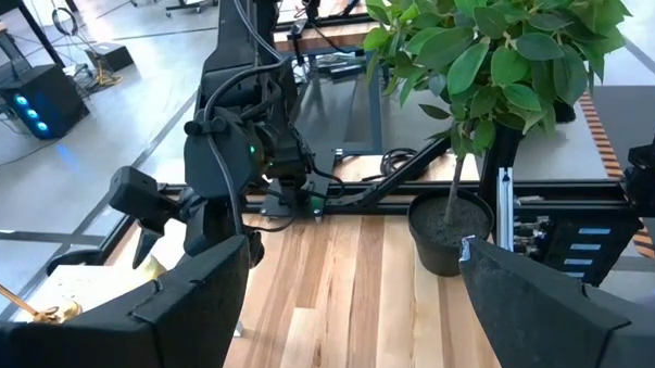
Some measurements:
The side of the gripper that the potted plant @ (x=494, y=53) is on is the right.
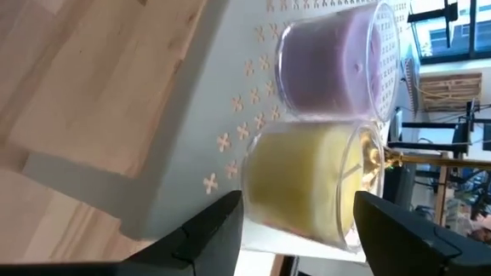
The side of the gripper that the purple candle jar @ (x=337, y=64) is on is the right.
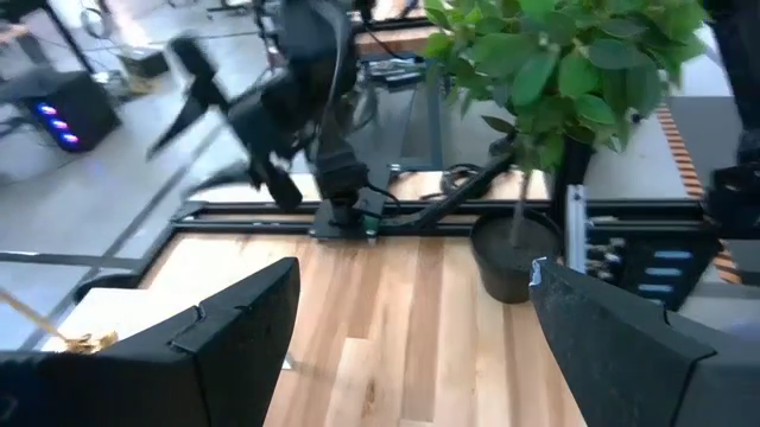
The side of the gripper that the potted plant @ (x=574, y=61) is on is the right.
